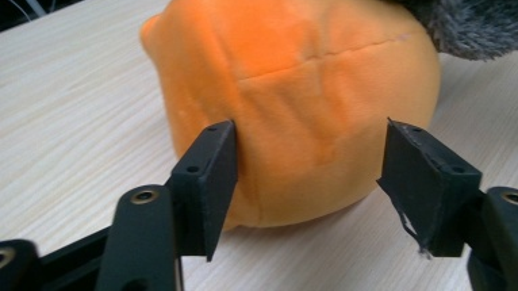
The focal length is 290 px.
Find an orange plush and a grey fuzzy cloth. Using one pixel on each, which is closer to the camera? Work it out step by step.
Orange plush: pixel (287, 56), depth ≈ 11.9 cm
Grey fuzzy cloth: pixel (488, 10), depth ≈ 14.3 cm
Depths: 11.9 < 14.3
Closer: orange plush
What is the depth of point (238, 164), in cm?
10.9
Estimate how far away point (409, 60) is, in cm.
13.4
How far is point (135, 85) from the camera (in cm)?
24.3
